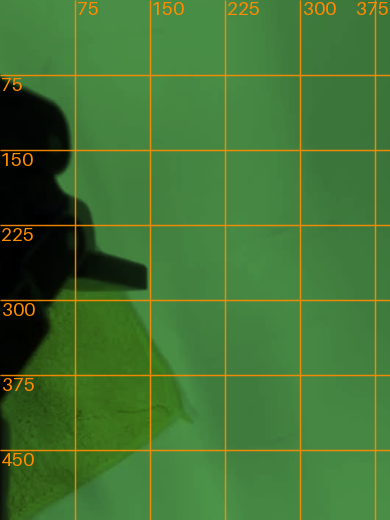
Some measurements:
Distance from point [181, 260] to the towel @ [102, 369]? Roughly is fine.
6 cm

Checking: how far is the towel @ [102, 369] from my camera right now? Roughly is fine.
23 cm

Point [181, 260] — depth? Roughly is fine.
23 cm

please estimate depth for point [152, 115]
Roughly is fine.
23 cm

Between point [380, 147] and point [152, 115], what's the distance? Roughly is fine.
10 cm

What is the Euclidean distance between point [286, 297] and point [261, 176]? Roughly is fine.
5 cm

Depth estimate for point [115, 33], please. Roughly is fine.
23 cm

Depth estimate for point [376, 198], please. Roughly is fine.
24 cm

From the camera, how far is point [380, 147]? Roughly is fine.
24 cm

